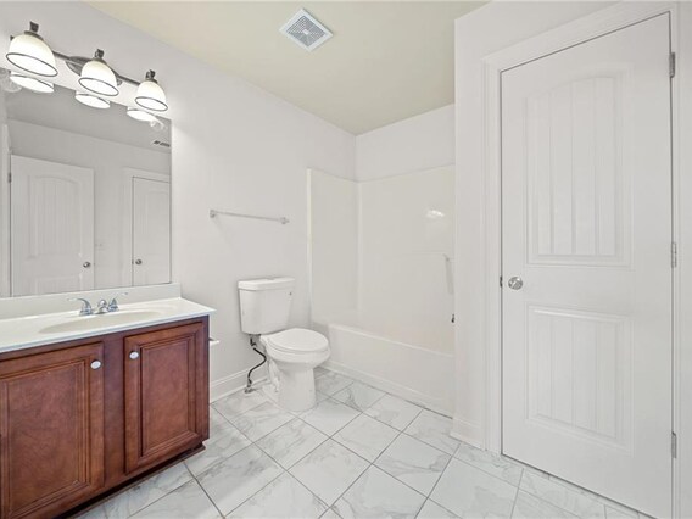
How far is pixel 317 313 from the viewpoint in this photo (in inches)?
108

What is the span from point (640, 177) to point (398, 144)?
211 centimetres

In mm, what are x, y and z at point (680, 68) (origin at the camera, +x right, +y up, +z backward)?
(1285, 731, -1001)

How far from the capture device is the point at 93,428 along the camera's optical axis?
1179 millimetres

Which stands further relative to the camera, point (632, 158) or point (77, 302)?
point (77, 302)

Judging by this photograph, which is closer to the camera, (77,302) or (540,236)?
(540,236)

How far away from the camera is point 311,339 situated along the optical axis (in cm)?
203

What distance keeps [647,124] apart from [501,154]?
55 centimetres

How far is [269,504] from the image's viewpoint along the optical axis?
1218 millimetres

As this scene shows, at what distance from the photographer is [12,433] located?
40.5 inches

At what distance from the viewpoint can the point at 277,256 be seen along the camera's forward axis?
2487 millimetres

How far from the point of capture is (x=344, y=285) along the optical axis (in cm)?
308

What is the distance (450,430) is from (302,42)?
2.55 m

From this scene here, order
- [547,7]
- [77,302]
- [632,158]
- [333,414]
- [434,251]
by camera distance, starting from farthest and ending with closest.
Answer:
1. [434,251]
2. [333,414]
3. [77,302]
4. [547,7]
5. [632,158]

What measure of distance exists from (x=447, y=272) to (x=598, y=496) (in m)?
1.70

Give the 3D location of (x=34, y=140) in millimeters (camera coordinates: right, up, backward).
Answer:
(-1504, 580, -1485)

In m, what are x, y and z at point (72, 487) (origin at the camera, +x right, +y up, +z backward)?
(-1.02, -0.86, -1.14)

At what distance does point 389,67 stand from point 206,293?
2.07 meters

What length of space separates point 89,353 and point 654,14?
8.57 feet

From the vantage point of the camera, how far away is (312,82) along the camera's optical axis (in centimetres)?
223

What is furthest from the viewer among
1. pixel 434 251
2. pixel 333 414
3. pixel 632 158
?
pixel 434 251

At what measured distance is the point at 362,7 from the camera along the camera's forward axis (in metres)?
1.54

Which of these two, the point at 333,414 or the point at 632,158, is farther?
the point at 333,414
